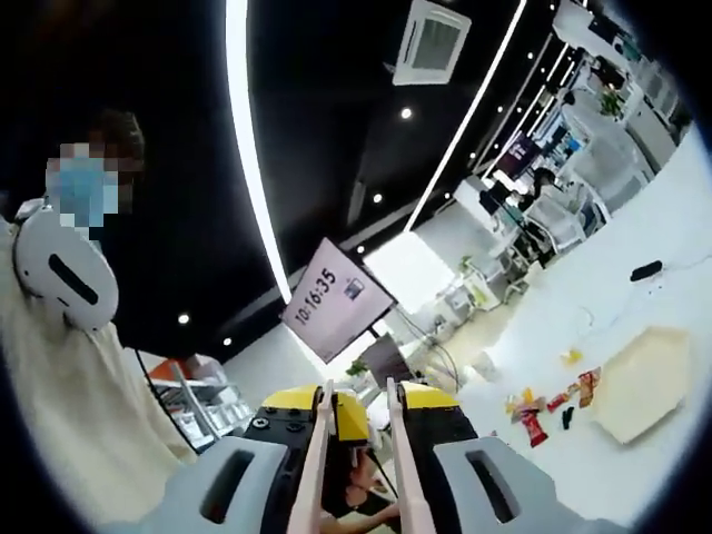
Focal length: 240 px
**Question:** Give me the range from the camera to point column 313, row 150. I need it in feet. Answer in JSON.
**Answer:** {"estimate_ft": 7.4}

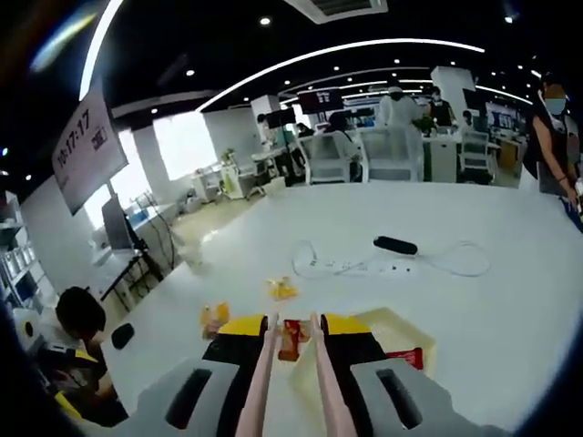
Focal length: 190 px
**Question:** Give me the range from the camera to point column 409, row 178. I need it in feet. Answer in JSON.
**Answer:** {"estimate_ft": 4.5}

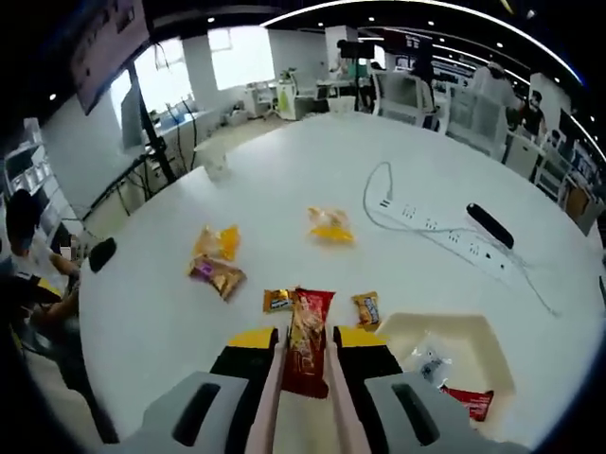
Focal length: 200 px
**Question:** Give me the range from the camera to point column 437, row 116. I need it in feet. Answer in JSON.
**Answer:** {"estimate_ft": 4.3}

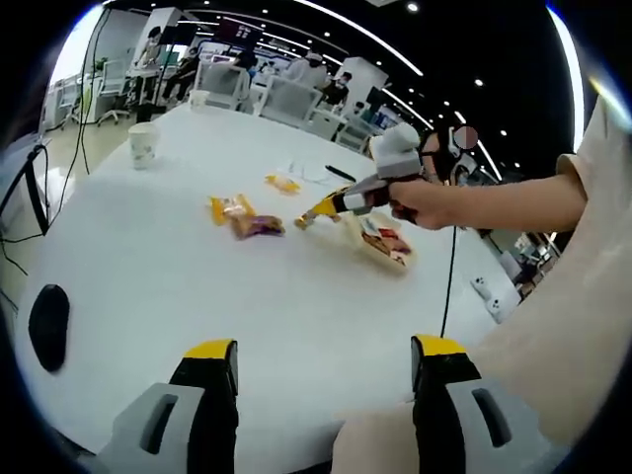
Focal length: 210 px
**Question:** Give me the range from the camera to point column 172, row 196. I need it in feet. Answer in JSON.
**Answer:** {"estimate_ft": 1.0}

